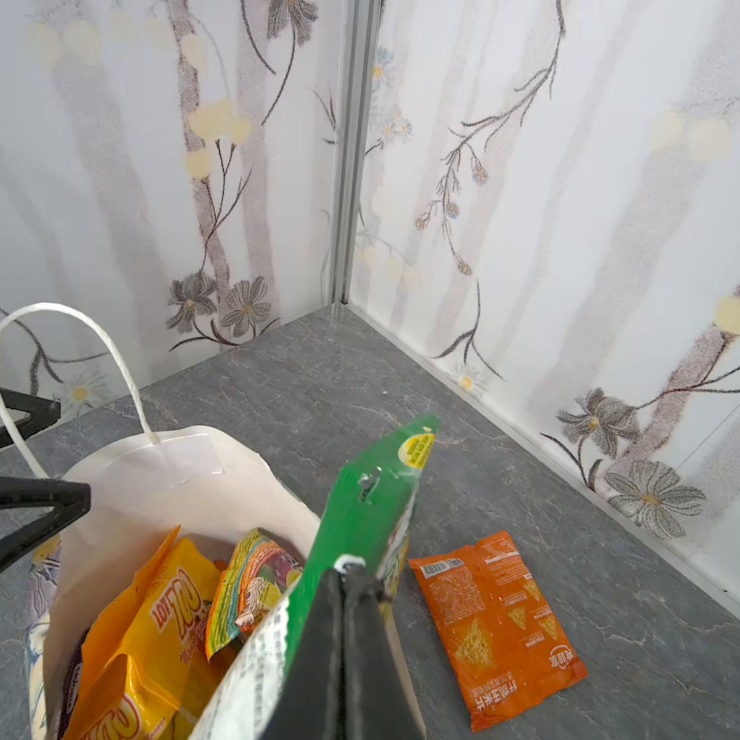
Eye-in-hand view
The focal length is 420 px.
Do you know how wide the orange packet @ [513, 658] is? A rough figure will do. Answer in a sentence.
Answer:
The orange packet @ [513, 658] is roughly 12 centimeters across.
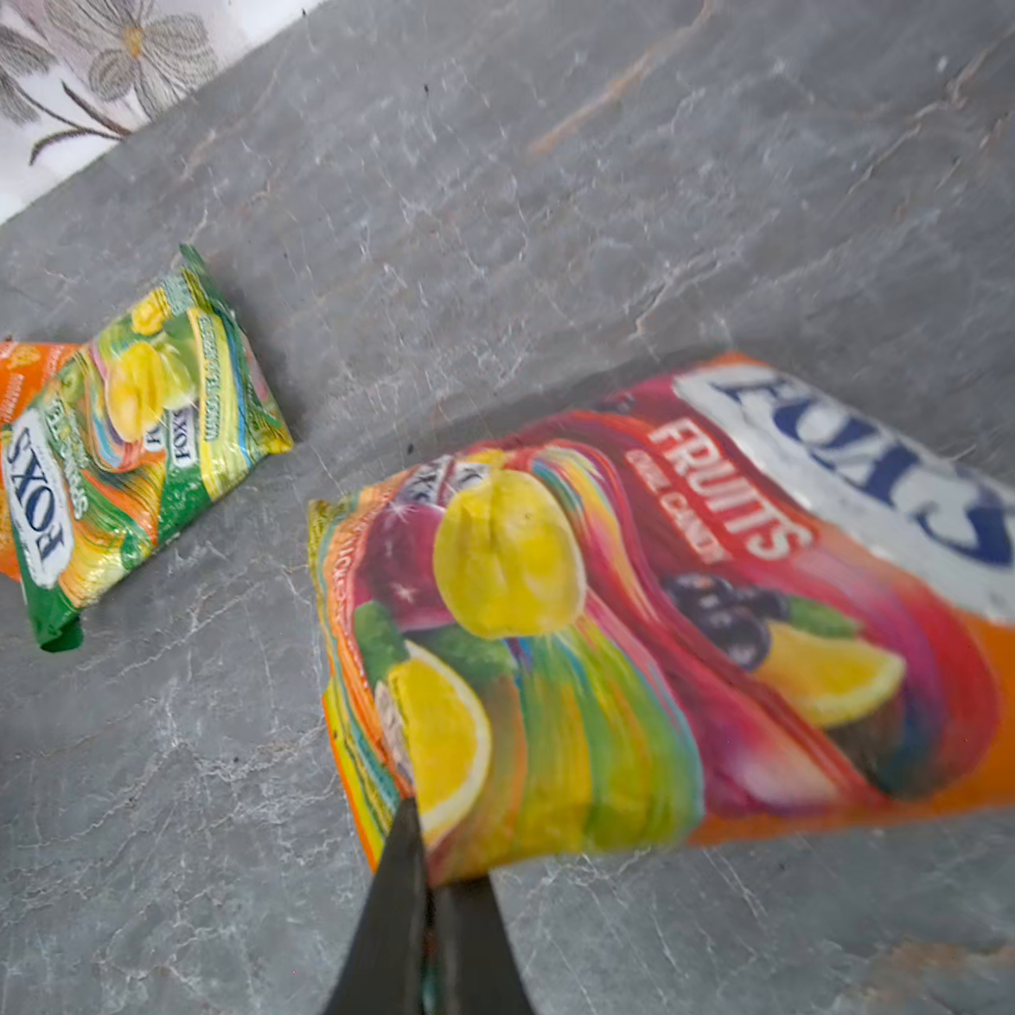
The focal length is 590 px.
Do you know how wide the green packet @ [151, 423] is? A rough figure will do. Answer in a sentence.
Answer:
The green packet @ [151, 423] is roughly 15 centimeters across.
